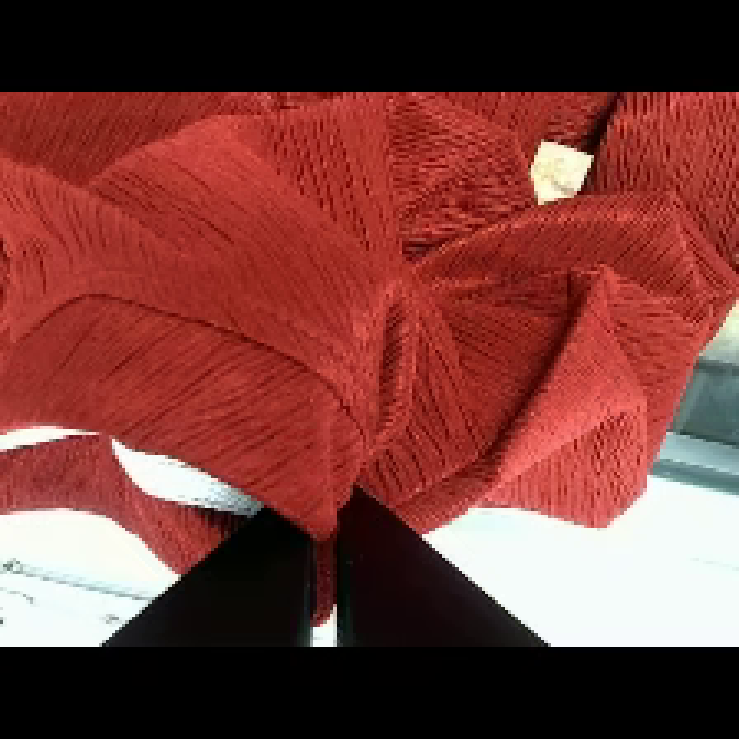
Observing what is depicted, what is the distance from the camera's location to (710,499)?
12.91 inches

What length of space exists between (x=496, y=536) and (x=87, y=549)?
0.201 meters

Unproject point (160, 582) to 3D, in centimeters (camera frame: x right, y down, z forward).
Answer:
(-8.1, 8.8, 38.5)

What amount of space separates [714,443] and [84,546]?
29.3cm

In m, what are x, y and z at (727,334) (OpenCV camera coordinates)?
(0.157, -0.029, 0.291)

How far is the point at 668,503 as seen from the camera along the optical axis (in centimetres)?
33.1

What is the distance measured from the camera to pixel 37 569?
0.391m

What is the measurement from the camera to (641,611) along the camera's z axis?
1.188 ft

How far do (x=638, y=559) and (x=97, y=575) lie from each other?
0.264 metres

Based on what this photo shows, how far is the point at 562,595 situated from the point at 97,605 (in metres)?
0.236

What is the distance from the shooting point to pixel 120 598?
39.3cm

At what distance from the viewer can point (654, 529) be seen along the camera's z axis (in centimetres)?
33.9

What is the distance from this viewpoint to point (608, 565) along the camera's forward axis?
35.2 cm

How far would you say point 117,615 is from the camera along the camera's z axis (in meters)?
0.399

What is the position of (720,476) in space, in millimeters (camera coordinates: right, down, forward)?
(170, 28, 322)

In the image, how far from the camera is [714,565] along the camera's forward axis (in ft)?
1.130
